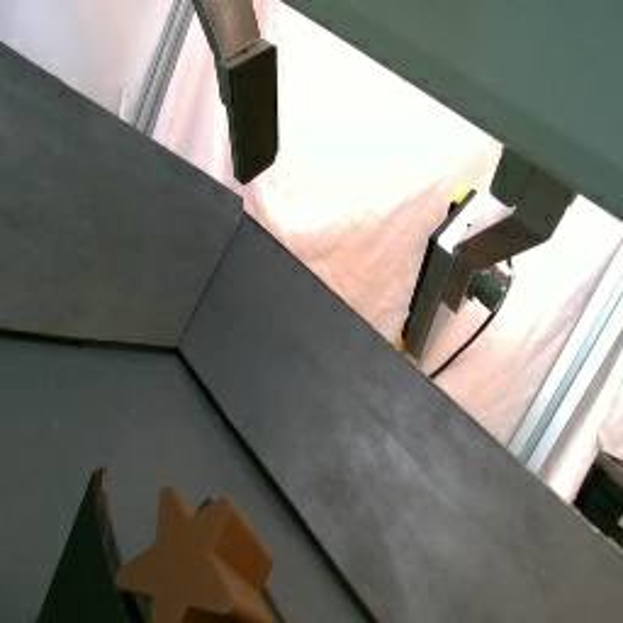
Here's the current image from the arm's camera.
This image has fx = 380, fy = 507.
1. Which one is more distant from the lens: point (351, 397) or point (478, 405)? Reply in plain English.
Point (478, 405) sits farther back.
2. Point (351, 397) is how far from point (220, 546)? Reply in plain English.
Somewhere around 11.6 inches.
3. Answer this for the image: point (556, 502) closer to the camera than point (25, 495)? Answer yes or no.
no
